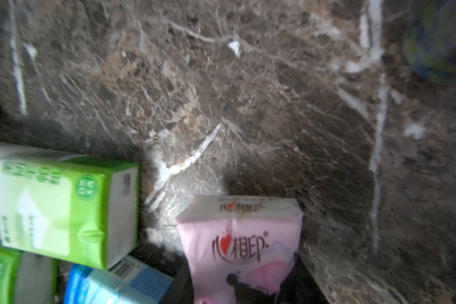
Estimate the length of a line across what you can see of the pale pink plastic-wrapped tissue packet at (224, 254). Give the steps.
True size ≈ 4.0 cm
Edges: (185, 254), (294, 254)
Apparent size = 294 - 185 = 109 px
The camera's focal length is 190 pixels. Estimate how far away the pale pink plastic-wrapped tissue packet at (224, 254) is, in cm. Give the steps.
Depth = focal length * true size / apparent size = 190 * 4.0 / 109 = 7.0 cm
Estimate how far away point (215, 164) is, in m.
0.112
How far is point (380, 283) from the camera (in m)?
0.102
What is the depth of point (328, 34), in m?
0.095
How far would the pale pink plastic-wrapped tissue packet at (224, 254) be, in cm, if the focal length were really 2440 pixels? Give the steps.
Depth = focal length * true size / apparent size = 2440 * 4.0 / 109 = 89.5 cm
